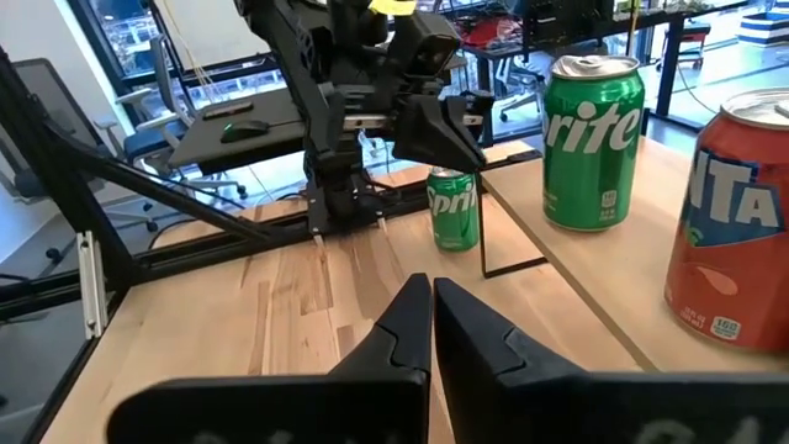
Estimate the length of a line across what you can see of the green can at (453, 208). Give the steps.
Physical size ≈ 6.0 cm
Opposite edges: (431, 210), (476, 206)
Apparent size = √((476 − 431)² + (210 − 206)²) = 45 px
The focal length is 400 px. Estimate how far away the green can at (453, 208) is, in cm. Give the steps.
Distance from the camera = focal length × physical size / apparent size = 400 × 6.0 / 45 = 53.3 cm
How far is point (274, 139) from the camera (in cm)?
97.1
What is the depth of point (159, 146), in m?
2.538
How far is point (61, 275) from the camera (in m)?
0.651
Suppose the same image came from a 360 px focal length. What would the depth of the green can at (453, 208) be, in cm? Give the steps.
Distance from the camera = focal length × physical size / apparent size = 360 × 6.0 / 45 = 48.0 cm
